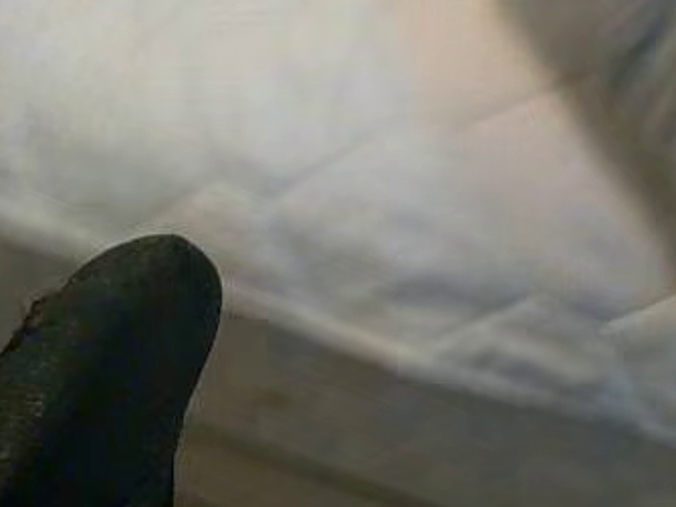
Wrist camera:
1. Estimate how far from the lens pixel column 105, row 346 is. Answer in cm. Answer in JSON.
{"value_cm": 7.5}
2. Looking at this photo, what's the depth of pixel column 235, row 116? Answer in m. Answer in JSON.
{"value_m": 0.435}
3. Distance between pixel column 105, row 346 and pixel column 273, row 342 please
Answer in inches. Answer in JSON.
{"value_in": 14.3}
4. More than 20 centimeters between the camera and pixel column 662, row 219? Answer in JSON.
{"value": true}
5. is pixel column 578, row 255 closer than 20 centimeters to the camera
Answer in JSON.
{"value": false}
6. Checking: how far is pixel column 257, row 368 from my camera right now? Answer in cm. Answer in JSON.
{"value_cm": 47.0}
